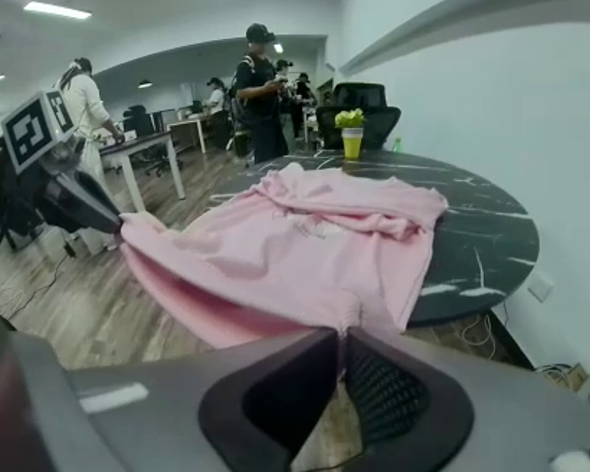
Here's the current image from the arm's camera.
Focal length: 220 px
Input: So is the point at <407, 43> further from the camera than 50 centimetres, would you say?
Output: yes
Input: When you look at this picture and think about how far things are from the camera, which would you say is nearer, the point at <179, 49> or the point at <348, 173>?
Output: the point at <348, 173>
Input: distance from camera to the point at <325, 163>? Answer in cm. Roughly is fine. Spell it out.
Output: sixty-eight centimetres
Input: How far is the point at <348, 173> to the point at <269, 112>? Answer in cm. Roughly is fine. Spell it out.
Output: one hundred fifty-five centimetres
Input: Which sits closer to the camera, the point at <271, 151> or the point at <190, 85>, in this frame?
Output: the point at <271, 151>
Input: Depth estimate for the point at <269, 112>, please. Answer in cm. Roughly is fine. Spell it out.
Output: one hundred seventy-eight centimetres
